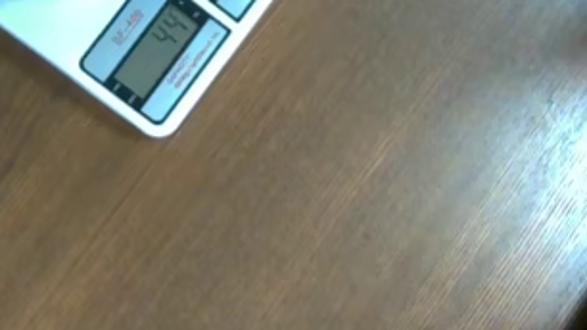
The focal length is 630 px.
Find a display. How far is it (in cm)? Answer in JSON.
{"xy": [173, 29], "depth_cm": 34.4}
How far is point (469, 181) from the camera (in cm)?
36.4
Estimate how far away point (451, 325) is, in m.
0.357
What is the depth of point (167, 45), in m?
0.344
